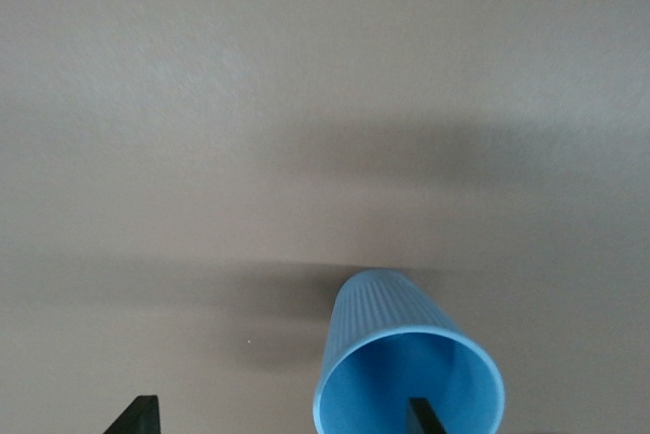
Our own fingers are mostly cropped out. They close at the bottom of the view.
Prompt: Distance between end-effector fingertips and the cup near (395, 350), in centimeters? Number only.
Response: 13.0

